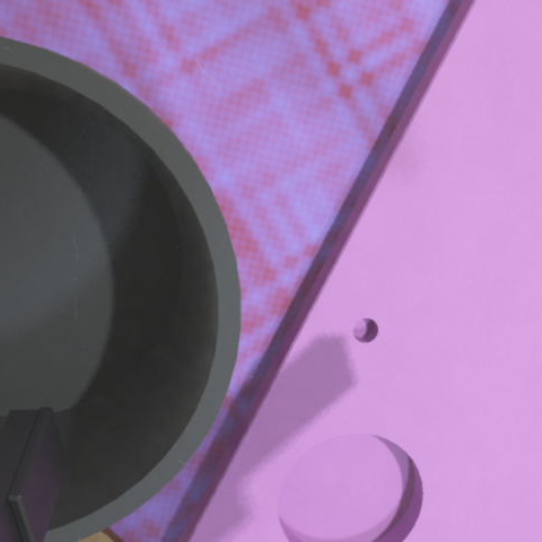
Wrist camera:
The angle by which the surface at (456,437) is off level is 0°.
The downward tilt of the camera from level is 75°.
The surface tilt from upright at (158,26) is 90°.
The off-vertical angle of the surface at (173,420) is 2°.
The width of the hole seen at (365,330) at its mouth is 0.7 cm.
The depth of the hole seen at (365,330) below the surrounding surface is 0.4 cm.
